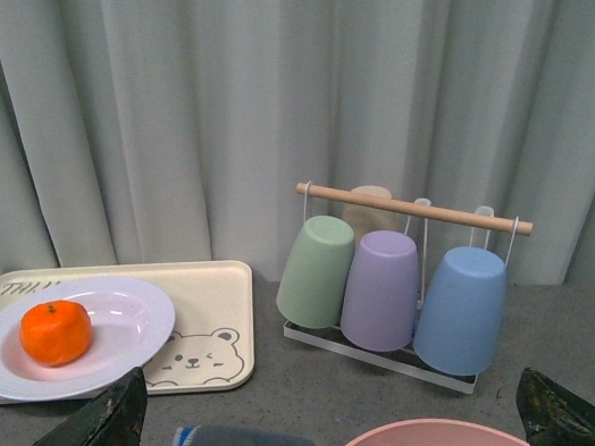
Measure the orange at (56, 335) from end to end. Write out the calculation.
Physical size ≈ 7.0 cm
Opposite edges: (46, 303), (65, 362)
Size in pixels = sqrt((65 - 46)^2 + (362 - 303)^2) = 62 px
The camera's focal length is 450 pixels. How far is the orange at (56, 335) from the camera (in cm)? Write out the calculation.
Distance = focal length * physical size / size in pixels = 450 * 7.0 / 62 = 50.8 cm
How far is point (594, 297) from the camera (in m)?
0.65
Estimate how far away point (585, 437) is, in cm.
7.9
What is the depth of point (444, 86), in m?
0.58
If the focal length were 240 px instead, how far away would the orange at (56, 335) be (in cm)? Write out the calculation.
Distance = focal length * physical size / size in pixels = 240 * 7.0 / 62 = 27.1 cm
